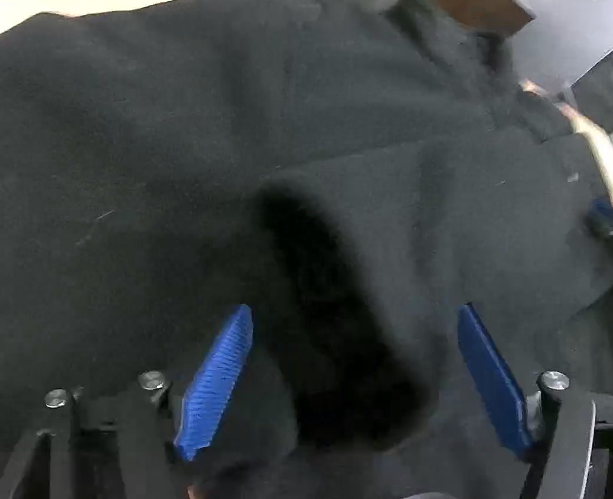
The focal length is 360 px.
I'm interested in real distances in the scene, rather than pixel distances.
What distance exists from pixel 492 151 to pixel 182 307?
0.229 m

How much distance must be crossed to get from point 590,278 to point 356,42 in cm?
27.8

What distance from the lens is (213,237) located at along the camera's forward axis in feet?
0.441

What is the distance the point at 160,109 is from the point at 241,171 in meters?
0.045

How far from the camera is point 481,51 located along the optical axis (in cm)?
31.1

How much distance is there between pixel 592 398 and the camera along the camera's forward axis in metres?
0.058

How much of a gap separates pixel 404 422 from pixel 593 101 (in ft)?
5.335

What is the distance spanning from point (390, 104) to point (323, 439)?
0.604ft

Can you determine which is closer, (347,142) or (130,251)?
(130,251)

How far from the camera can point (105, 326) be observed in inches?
4.21

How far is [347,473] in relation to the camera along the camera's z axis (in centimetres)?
12.4

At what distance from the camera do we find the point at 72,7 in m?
0.136

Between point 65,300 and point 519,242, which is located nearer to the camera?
point 65,300

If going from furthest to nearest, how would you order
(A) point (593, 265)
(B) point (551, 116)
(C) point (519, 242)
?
(B) point (551, 116) → (A) point (593, 265) → (C) point (519, 242)

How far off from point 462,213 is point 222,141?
0.133 metres

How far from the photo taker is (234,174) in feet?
0.479

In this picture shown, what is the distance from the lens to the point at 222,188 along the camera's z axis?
14.2cm

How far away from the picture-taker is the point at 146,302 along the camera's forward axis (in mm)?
117

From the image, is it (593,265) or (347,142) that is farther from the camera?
(593,265)

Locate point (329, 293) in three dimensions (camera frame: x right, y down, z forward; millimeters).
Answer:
(9, 17, 142)

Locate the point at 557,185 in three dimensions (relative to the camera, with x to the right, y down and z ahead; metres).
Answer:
(0.227, -0.053, 0.269)

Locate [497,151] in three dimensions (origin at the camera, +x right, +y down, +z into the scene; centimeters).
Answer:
(14.1, -7.2, 23.6)

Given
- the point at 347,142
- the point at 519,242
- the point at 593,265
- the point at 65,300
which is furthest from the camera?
the point at 593,265
